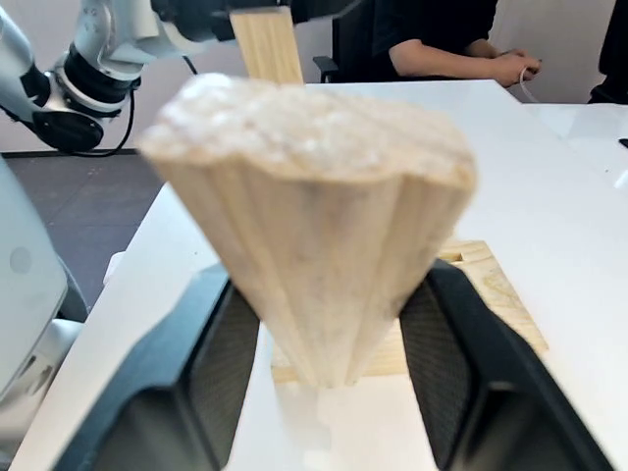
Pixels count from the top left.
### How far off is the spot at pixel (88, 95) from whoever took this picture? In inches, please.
12.3 inches

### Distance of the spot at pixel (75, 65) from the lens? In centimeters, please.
29.3 centimeters

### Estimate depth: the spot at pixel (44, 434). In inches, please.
9.0 inches

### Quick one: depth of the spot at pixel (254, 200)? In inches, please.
2.2 inches

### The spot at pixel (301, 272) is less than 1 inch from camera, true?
nope

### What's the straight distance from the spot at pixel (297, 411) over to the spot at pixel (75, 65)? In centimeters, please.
39.0 centimeters

